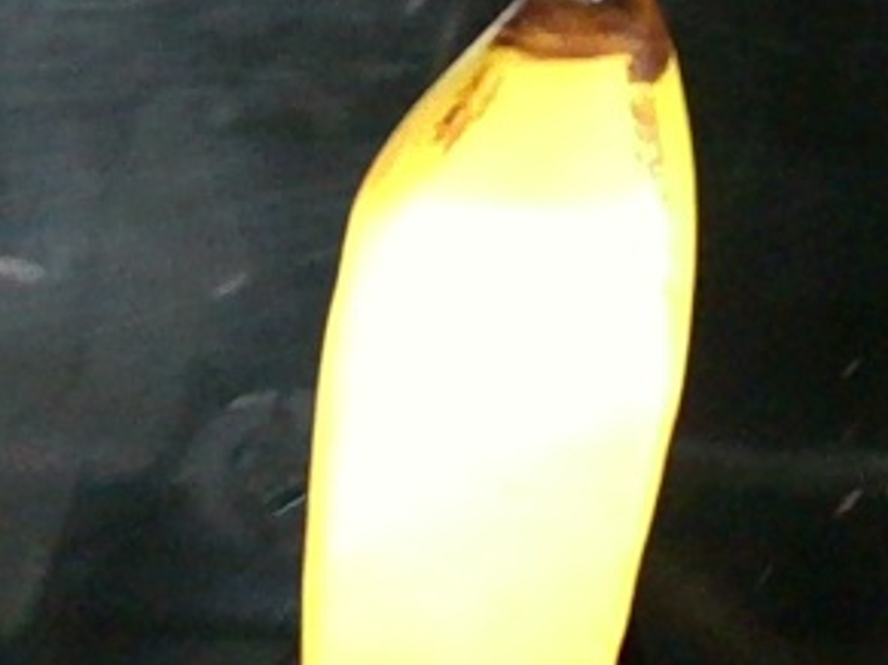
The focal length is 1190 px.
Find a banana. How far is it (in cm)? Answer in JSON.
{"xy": [511, 306], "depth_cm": 10.6}
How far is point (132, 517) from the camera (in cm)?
19.1
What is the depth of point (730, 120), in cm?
16.8
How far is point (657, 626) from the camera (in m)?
0.200
